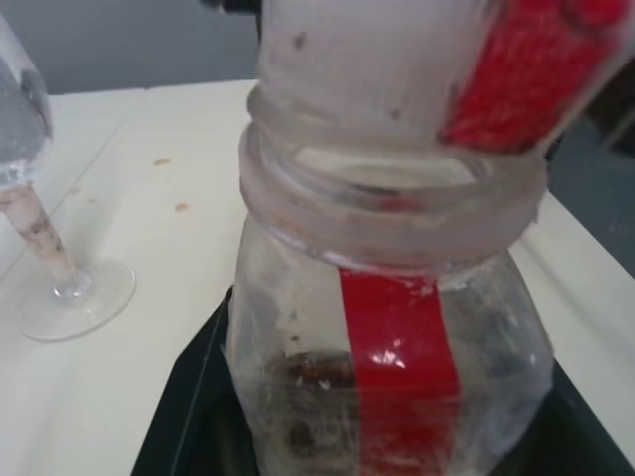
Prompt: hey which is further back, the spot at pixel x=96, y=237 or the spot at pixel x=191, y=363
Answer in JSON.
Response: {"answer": "spot at pixel x=96, y=237"}

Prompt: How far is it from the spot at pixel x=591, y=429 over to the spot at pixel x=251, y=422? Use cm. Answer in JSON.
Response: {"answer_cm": 5.4}

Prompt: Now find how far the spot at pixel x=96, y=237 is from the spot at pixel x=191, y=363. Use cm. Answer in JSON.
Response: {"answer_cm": 27.5}

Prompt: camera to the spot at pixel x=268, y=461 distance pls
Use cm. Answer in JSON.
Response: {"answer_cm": 6.3}

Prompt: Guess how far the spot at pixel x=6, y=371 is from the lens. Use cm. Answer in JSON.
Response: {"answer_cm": 21.2}

